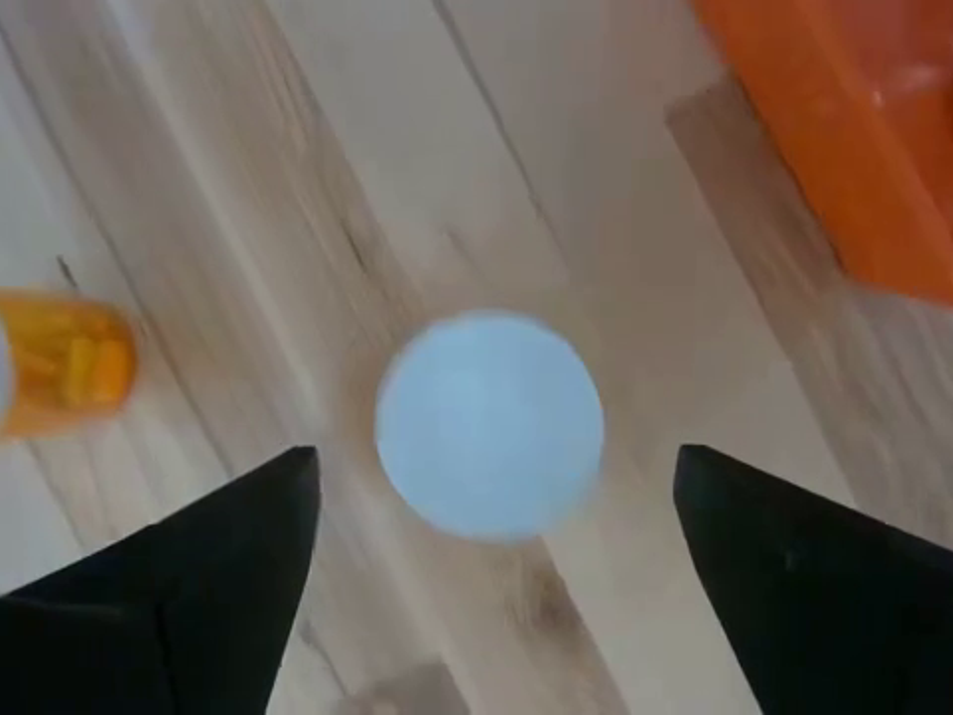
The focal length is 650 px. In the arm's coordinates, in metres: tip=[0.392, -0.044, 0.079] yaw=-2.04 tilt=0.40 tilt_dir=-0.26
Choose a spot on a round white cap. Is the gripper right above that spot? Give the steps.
Round white cap: pixel (491, 414)
Spot straight below the gripper: (504, 464)
Gap right in the image: about -0.003 m
Gap up in the image: about 0.010 m
Image right, in the arm's axes = (cos(yaw), sin(yaw)) = (cos(-2.04), sin(-2.04)) = (-0.452, -0.892)
Image up, in the arm's axes = (-sin(yaw), cos(yaw)) = (0.892, -0.452)
Move = gap right * image right + gap up * image up = -0.003 * (-0.452, -0.892) + 0.010 * (0.892, -0.452) = (0.010, -0.002) m
Goal = tip + move = (0.392, -0.044) + (0.010, -0.002) = (0.402, -0.046) m
Length of the move = sqrt(0.010^2 + (-0.002)^2) = 0.010 m
Lined up (within 0.02 m)? 0.010 < 0.02, so yes
